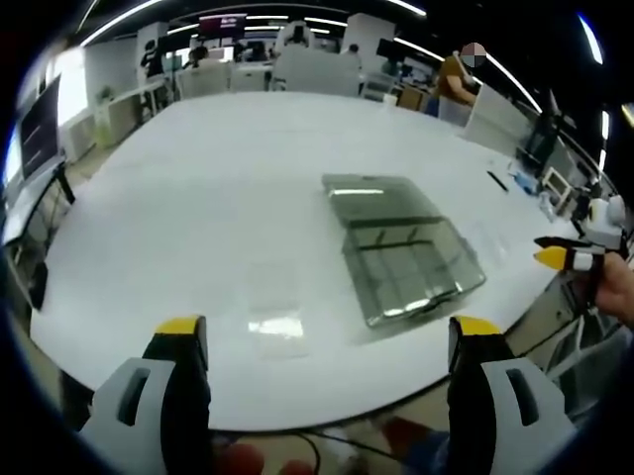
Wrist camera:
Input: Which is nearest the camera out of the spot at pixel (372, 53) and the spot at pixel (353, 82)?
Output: spot at pixel (353, 82)
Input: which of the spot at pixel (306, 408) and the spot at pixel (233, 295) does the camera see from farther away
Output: spot at pixel (233, 295)
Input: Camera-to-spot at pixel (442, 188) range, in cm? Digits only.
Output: 43.3
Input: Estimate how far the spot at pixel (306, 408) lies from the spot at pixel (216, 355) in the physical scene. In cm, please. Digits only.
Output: 9.7
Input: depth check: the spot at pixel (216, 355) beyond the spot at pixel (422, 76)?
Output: No.
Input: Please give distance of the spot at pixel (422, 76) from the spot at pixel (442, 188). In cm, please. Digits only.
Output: 466.2
